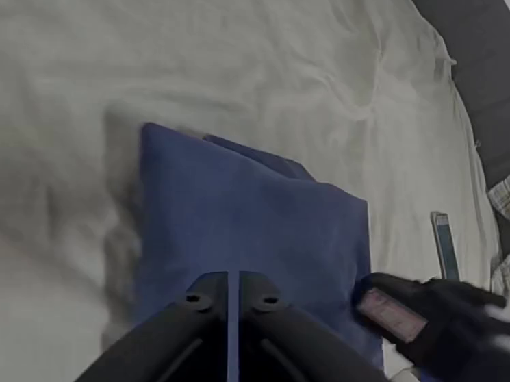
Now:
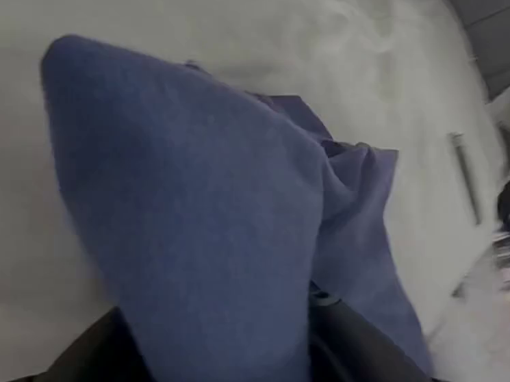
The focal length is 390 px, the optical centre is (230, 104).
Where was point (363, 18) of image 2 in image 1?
[341, 87]
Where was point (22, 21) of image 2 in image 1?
[19, 30]
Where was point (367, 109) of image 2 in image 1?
[324, 163]
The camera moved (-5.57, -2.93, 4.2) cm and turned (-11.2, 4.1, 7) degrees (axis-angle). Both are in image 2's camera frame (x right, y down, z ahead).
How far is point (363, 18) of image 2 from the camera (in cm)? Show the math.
Match in image 1: (341, 87)
Lens distortion: too large to triangulate
Estimated depth ~ 41.6 cm
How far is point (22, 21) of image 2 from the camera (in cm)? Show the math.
Match in image 1: (19, 30)
Lens distortion: too large to triangulate
Estimated depth ~ 12.5 cm
